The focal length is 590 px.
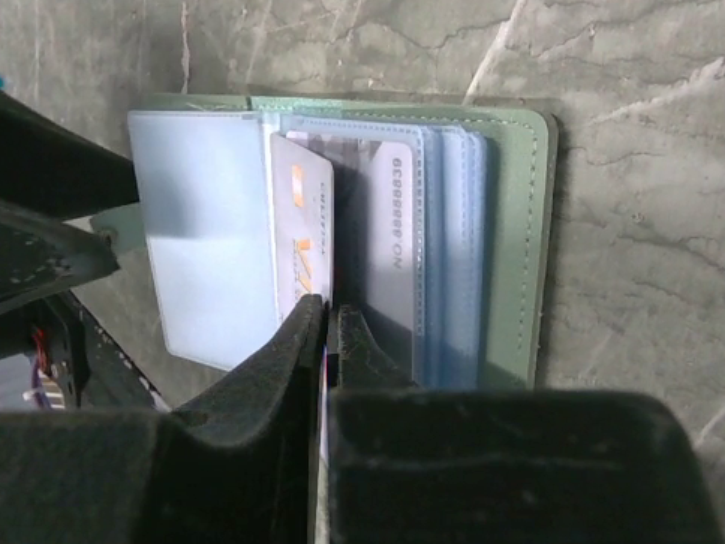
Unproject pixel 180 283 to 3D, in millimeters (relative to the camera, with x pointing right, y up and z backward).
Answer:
(-66, -4, -214)

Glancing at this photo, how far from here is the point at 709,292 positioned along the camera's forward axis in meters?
0.101

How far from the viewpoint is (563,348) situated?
12.5cm

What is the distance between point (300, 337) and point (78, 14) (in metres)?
0.247

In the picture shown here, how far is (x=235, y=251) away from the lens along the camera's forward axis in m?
0.196

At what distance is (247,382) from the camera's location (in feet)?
0.306

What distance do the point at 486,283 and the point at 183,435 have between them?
98 millimetres

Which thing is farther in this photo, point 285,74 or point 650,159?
point 285,74

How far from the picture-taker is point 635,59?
0.100 m

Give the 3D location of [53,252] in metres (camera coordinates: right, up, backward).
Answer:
(-0.102, 0.007, -0.192)

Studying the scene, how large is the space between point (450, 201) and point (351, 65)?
52mm

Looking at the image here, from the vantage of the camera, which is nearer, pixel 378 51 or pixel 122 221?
pixel 378 51

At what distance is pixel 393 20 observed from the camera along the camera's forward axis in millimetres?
137

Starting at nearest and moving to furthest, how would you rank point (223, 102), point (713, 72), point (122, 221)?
point (713, 72)
point (223, 102)
point (122, 221)

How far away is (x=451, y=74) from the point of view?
0.422 feet

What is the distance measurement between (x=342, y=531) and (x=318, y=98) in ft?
0.481

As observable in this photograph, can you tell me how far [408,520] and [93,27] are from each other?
11.77 inches

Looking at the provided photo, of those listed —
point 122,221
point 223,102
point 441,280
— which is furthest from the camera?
point 122,221

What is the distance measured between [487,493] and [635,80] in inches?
3.64

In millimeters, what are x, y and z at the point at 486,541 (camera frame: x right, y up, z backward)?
(6, -14, -30)

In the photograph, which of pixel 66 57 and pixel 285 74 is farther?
pixel 66 57

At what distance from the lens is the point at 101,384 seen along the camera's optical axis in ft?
1.244

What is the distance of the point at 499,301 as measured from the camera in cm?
12.9
